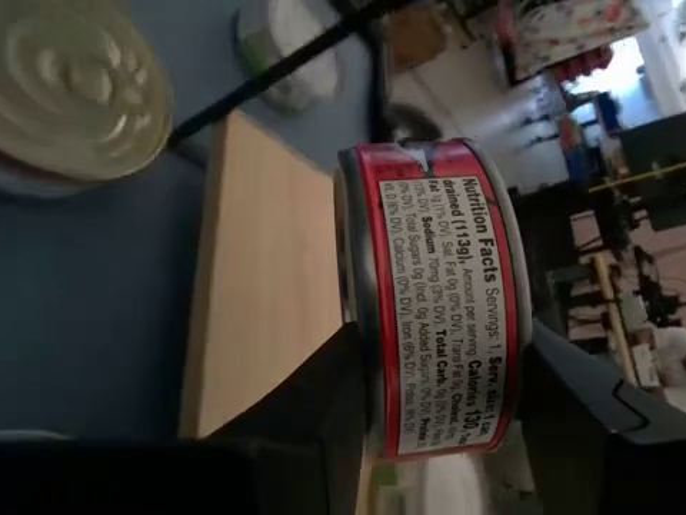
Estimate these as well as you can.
Query: Find out if the spot at <227, 259> is farther than 15 centimeters from the camera
Result: yes
Query: How much distance separates the camera from the spot at <385, 395>?
Result: 9.0 centimeters
Query: Distance from the spot at <400, 218> to the spot at <408, 30>?
Result: 338.1 centimeters
Query: Is the spot at <365, 202> nearer than 6 centimeters to the camera or not?
Result: no
Query: Taking 680 centimeters as the threshold, is the spot at <408, 30> beyond it from the camera?
Result: no
Query: What is the depth value of the spot at <605, 459>?
Result: 5.7 centimeters
